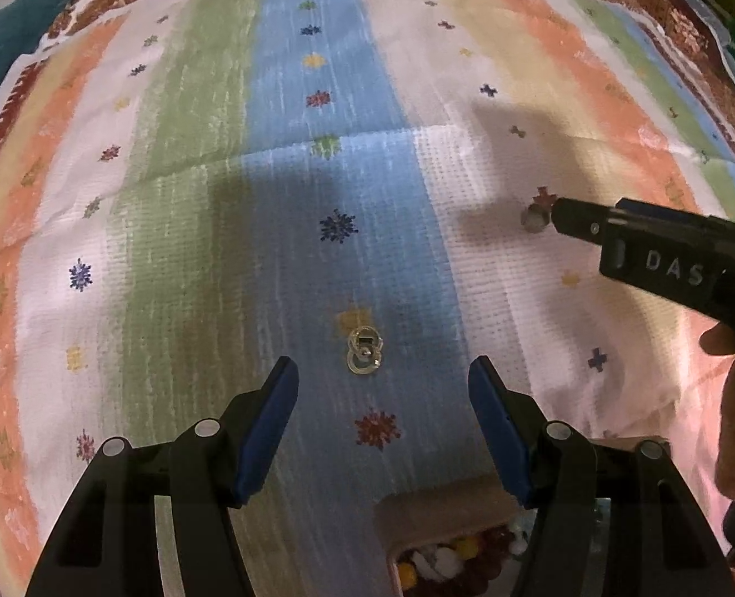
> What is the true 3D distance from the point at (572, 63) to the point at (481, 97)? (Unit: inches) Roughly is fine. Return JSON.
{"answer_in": 7}
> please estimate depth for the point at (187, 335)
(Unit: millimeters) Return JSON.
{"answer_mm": 175}
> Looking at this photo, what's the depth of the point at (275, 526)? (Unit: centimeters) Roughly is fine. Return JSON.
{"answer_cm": 15}
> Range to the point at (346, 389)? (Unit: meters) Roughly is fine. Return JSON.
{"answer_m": 0.17}
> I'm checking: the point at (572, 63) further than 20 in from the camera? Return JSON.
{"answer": false}
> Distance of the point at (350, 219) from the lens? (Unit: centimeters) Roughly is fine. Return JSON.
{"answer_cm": 20}
